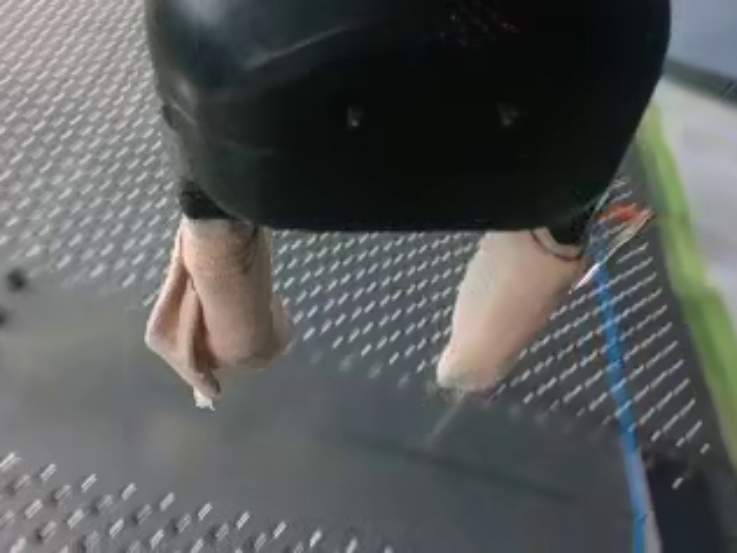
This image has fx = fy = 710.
Pixel [164, 393] lies at roughly 0.40 meters from the camera.
The estimated depth of pixel [365, 365] from the camera is 0.46 meters.
Taking pixel [679, 187] as the reference, pixel [733, 66] is farther away by 0.22 meters.
